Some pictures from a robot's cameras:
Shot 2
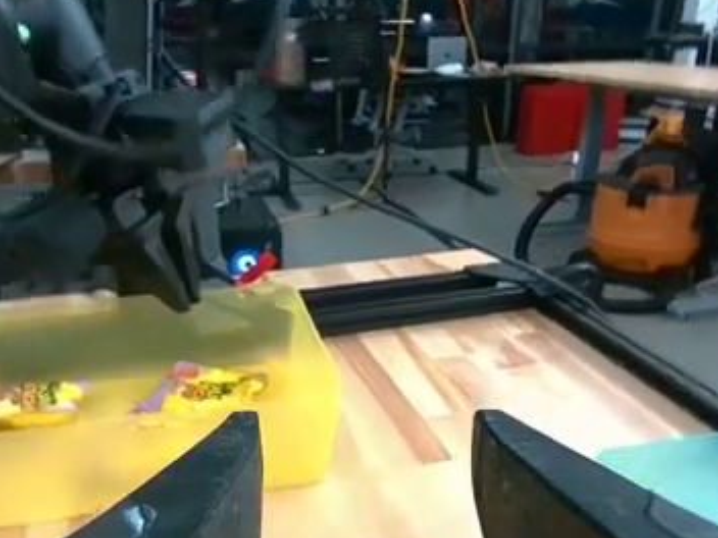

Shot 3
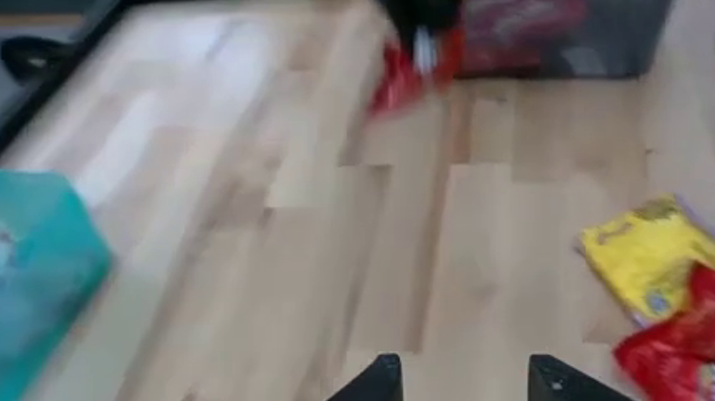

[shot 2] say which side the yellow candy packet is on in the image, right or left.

Left.

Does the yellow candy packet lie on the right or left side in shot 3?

Right.

